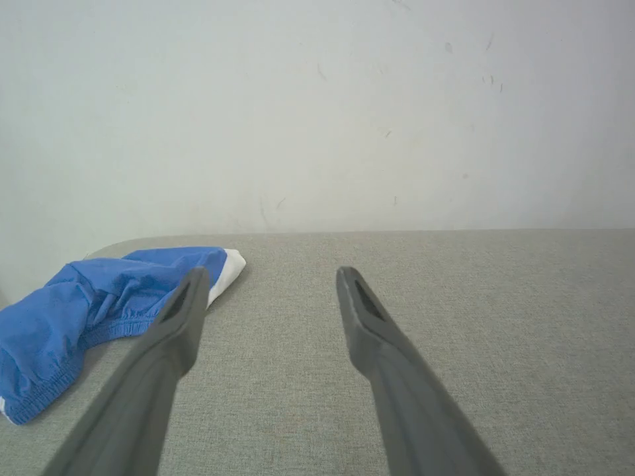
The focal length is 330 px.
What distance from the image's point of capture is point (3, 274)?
2.448 feet

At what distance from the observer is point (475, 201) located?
67.2 centimetres

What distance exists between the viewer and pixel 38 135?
0.572 metres

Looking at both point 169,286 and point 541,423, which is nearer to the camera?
point 541,423

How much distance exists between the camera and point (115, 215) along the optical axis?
2.182 ft

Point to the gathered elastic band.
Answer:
(120, 328)

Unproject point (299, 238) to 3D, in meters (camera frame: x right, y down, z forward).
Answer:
(-0.027, 0.002, 0.484)

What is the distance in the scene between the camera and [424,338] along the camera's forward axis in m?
0.304

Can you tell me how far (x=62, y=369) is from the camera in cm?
25.4

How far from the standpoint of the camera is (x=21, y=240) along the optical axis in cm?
69.5

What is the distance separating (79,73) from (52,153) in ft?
0.593

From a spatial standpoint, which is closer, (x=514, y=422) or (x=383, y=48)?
(x=514, y=422)

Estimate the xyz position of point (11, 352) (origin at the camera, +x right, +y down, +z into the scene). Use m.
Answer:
(-0.248, 0.094, 0.236)

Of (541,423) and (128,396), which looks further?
(541,423)

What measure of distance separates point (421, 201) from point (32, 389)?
642 millimetres

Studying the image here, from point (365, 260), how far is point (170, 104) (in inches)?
17.37

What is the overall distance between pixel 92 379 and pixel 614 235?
0.666m

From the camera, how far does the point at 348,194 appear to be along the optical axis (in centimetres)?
65.6
